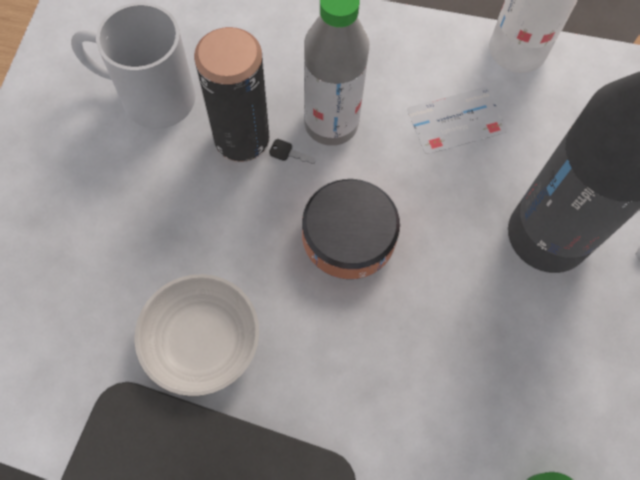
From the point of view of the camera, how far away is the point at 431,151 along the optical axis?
0.656 m

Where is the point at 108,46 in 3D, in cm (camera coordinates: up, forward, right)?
(17.1, 60.8, -18.7)

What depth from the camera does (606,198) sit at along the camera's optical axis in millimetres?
475

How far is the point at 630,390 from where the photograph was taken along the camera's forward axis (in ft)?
1.889

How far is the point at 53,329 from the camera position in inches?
23.02

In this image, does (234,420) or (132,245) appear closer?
(234,420)

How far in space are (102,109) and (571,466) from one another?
52.7 centimetres

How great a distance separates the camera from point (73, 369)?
572mm

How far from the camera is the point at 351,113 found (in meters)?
0.614

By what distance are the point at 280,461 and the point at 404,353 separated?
0.136 meters

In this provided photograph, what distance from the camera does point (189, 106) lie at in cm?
66.0

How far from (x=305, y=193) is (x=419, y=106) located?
0.479ft

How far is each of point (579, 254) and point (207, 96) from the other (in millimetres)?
332

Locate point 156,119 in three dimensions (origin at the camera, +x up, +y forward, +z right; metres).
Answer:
(0.113, 0.644, -0.153)

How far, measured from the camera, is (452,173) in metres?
0.648

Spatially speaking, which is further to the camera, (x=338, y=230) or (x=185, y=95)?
(x=185, y=95)

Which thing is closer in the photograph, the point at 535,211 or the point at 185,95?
the point at 535,211
